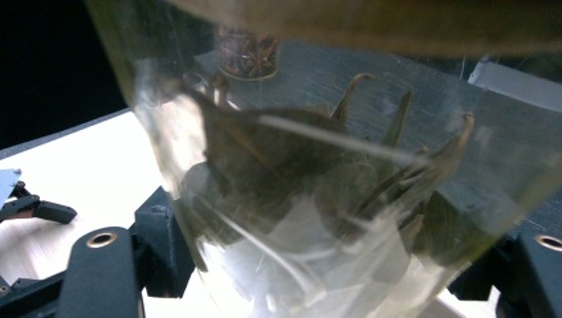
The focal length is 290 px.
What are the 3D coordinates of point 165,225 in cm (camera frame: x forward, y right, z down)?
(6.8, -2.7, 1.6)

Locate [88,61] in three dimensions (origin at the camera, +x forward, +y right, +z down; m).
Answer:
(1.096, -0.738, -0.372)

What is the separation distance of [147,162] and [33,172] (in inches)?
6.21

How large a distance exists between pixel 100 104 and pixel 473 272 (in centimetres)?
143.4

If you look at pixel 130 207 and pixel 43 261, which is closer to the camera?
pixel 43 261

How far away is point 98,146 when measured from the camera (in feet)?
1.558

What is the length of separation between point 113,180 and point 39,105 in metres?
0.886

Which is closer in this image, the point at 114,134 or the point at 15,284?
the point at 15,284

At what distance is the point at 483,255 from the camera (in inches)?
2.85

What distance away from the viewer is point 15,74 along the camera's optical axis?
0.924 metres

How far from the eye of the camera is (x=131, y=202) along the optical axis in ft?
1.317

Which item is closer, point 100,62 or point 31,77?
point 31,77

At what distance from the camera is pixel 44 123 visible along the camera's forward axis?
1.066 m

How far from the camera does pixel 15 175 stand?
0.278m

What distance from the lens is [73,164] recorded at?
0.441 m

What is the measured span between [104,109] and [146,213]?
1410 mm

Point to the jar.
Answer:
(317, 199)

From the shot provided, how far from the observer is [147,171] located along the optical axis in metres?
0.445
